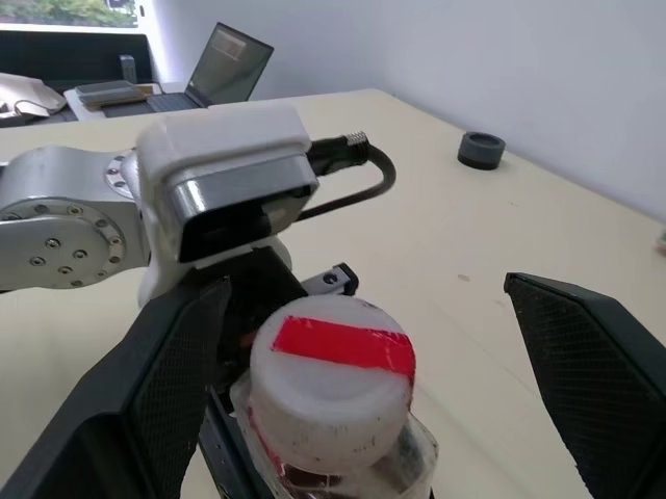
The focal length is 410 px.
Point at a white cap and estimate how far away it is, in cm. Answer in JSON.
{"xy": [331, 415], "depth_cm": 8.6}
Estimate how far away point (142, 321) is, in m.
0.073
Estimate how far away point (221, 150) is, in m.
0.102
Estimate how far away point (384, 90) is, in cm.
90.7
